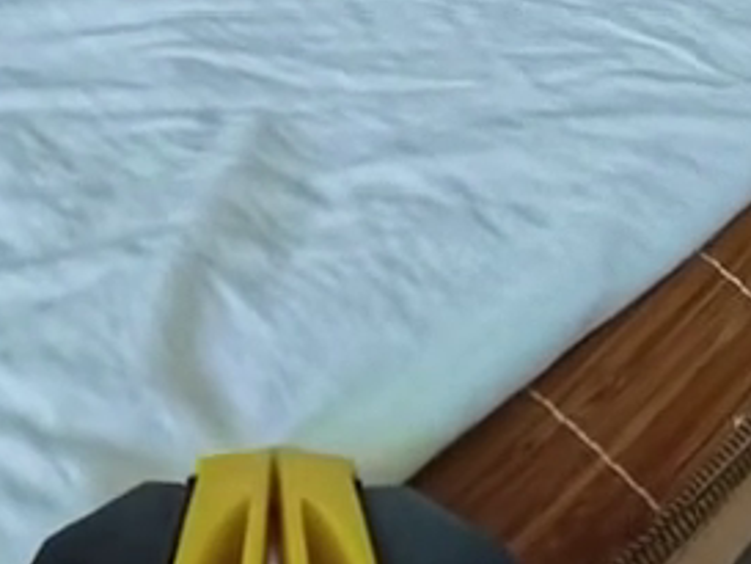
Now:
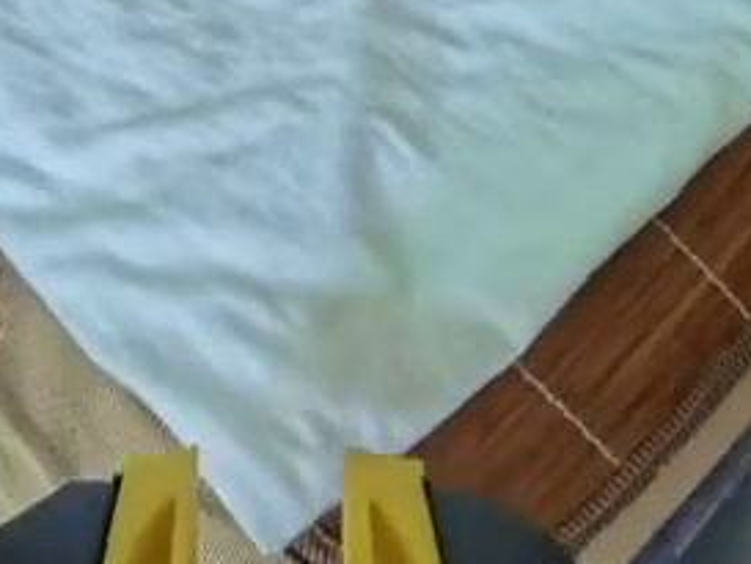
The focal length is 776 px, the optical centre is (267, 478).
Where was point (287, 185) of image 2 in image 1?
[100, 331]
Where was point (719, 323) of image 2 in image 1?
[617, 516]
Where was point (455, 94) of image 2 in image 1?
[308, 250]
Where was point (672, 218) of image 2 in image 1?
[554, 391]
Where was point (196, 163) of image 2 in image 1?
[30, 314]
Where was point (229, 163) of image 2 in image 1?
[61, 315]
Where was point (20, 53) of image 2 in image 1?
out of view
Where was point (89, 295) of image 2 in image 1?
out of view
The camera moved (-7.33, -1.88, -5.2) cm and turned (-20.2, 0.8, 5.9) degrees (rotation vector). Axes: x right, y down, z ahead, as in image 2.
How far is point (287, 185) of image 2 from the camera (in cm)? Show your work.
Match in image 1: (100, 331)
Lens distortion: too large to triangulate
Depth by eye ~ 27.9 cm
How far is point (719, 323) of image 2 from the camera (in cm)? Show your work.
Match in image 1: (617, 516)
Lens distortion: too large to triangulate
Depth by eye ~ 26.4 cm
